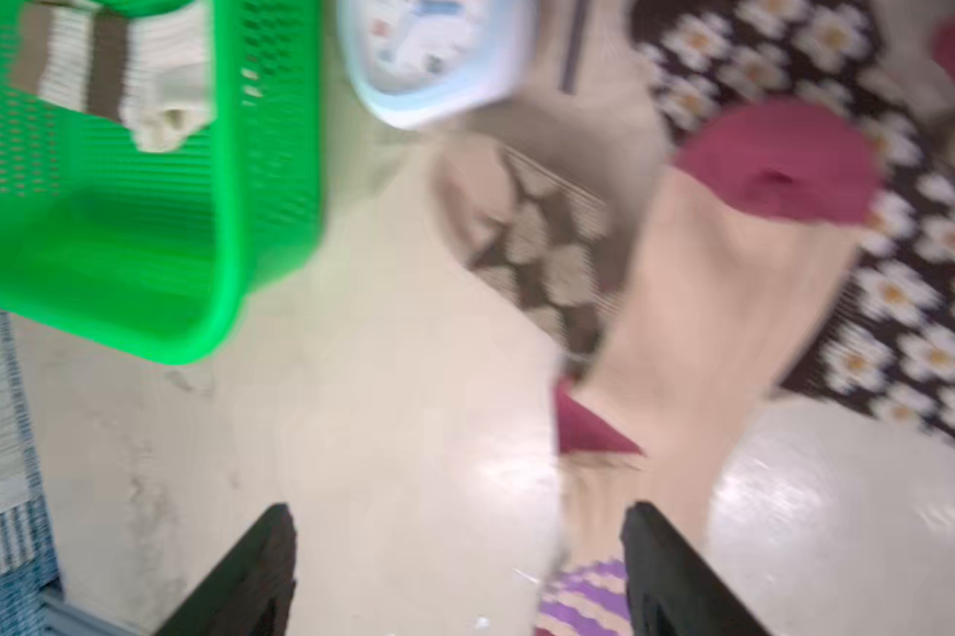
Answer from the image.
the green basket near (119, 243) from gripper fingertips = 44.9 centimetres
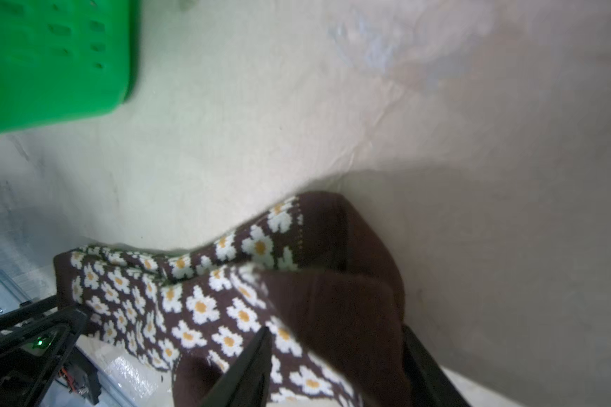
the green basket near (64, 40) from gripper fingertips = 15.3 centimetres
